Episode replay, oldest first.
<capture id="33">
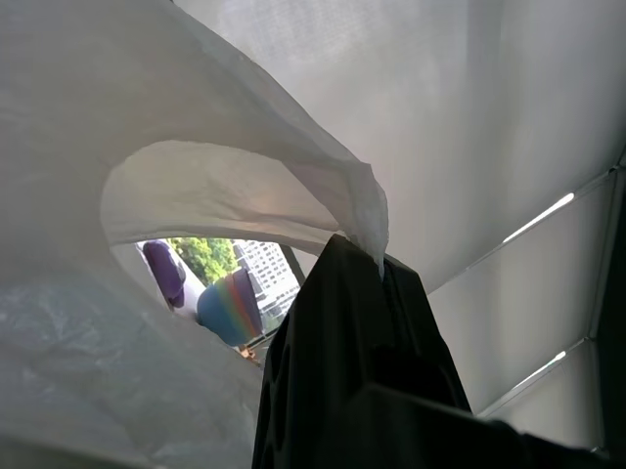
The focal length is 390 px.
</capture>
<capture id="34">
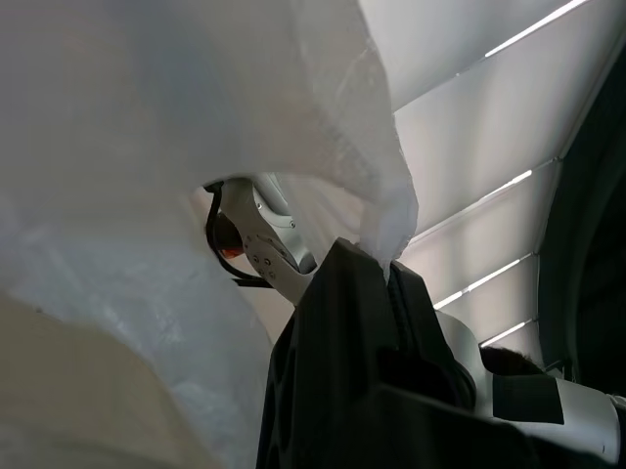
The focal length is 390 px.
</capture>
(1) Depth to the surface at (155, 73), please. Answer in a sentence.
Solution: It's roughly 13.0 cm from the lens.
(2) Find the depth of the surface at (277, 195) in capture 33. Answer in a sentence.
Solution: Its depth is about 12.2 cm.
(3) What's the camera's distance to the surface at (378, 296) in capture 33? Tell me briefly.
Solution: Roughly 7.4 cm from the viewpoint.
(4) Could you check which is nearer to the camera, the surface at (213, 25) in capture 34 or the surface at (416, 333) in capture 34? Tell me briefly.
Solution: Going with the surface at (416, 333) in capture 34.
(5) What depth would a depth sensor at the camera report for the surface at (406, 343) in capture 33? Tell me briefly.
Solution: Around 6.8 cm.
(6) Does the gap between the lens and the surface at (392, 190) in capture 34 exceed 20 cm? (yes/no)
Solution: No.
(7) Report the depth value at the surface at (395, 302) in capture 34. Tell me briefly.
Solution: 7.3 cm or so.
